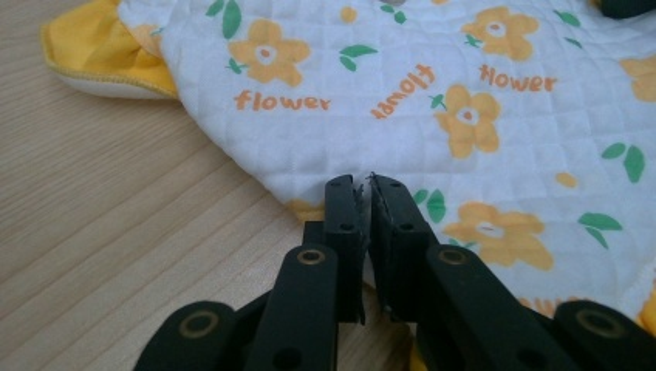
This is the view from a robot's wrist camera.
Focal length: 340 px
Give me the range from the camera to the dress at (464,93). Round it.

Looks like 12 cm.

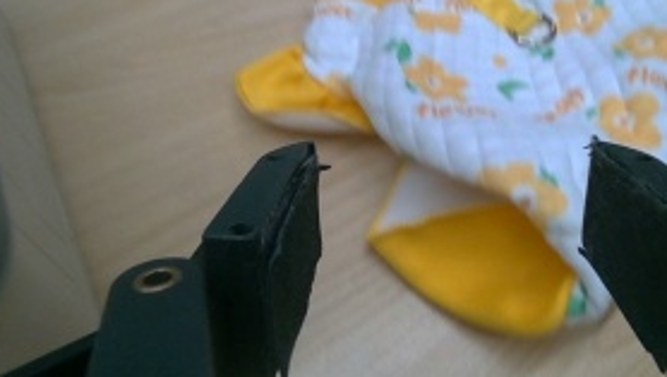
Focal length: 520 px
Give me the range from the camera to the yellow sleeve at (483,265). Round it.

Looks like 18 cm.

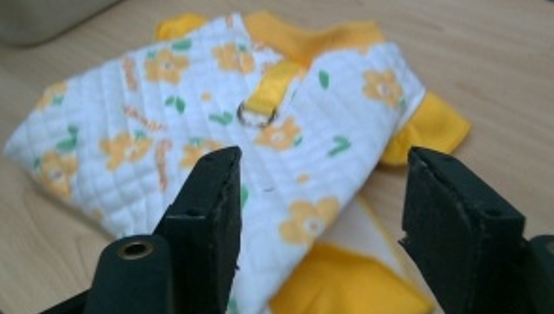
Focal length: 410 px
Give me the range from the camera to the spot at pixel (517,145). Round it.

Looks like 23 cm.

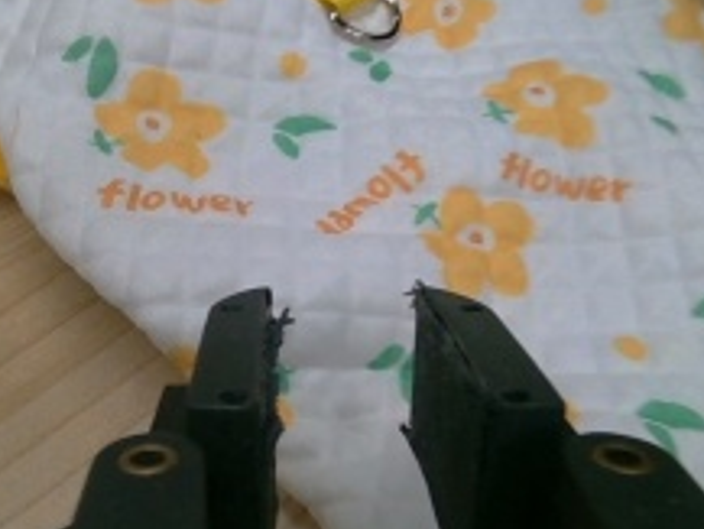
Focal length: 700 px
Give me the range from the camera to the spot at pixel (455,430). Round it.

Looks like 8 cm.

